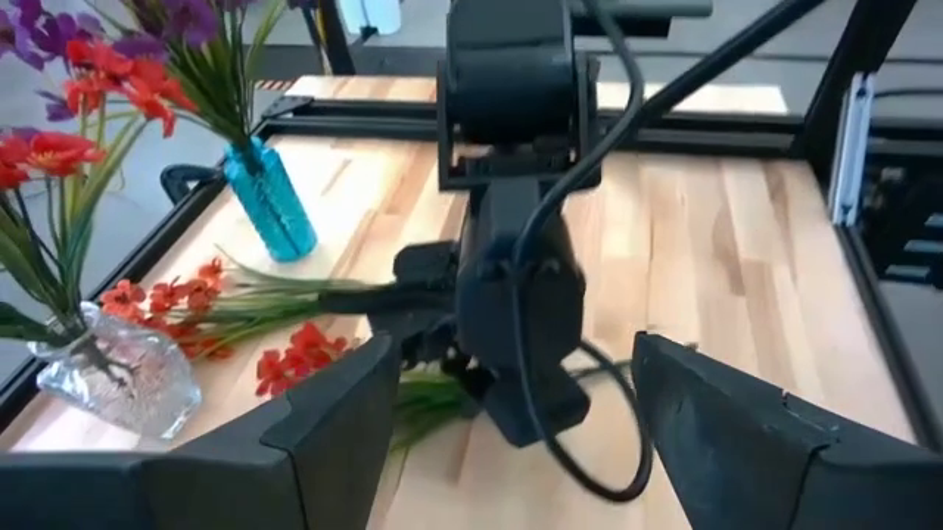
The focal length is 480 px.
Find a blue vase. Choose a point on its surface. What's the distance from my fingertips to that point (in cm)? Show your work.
Where the fingertips would meet: at (519, 353), depth: about 11.0 cm
Blue vase: at (254, 170), depth: about 45.2 cm
Forward = object depth - fingertip depth = 45.2 - 11.0 = 34.2 cm
Right of the fingertips: about -22.1 cm
Down from the fingertips: about -11.4 cm
Total distance = sqrt(forward^2 + right^2 + down^2) = sqrt(34.2^2 + (-22.1)^2 + (-11.4)^2) = 42.3 cm
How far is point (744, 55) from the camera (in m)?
0.498
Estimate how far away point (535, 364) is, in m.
0.227
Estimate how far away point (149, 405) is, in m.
0.357
